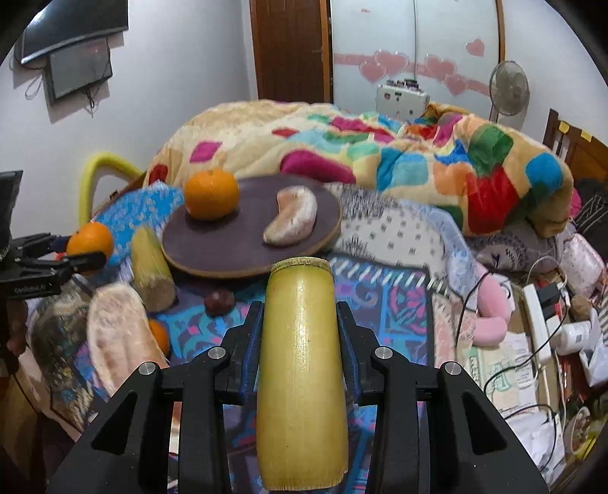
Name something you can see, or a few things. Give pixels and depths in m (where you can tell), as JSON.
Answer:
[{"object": "round dark plate", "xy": [236, 243], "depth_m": 0.228}, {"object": "small brown chestnut-like fruit", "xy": [219, 302], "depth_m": 0.168}, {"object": "colourful blanket", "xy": [380, 152], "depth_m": 0.466}, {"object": "power strip", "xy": [536, 323]}, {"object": "pink pomelo segment", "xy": [291, 220], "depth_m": 0.213}]

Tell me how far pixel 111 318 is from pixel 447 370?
0.575 feet

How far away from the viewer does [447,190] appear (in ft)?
1.301

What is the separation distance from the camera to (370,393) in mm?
62

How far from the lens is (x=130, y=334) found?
111mm

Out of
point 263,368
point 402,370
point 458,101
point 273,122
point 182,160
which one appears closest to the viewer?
point 402,370

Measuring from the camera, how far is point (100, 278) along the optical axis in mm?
203

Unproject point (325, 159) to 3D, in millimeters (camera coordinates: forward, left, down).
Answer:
(428, -55, -178)

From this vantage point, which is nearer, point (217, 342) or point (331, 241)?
point (217, 342)

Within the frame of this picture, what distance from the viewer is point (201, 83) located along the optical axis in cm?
150.9

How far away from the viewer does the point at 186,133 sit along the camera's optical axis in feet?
2.121

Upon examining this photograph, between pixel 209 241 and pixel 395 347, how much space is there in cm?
19.9

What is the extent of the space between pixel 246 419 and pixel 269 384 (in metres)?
0.060

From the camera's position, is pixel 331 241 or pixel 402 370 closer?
pixel 402 370

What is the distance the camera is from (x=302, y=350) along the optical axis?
0.087 meters

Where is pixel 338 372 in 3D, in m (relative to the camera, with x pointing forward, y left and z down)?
(0.087, -0.017, 0.049)

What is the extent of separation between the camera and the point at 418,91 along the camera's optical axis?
1173 millimetres

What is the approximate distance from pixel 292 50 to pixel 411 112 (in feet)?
5.216
